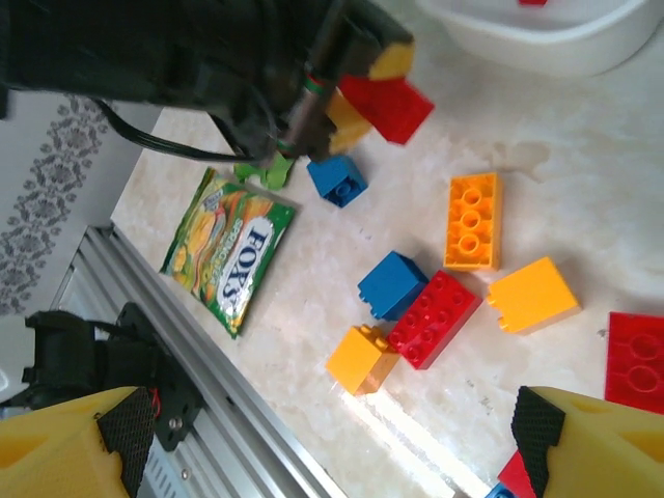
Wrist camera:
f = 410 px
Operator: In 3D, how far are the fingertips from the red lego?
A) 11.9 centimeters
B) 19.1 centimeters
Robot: B
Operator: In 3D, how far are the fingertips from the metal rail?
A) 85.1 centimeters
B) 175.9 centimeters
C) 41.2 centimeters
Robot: C
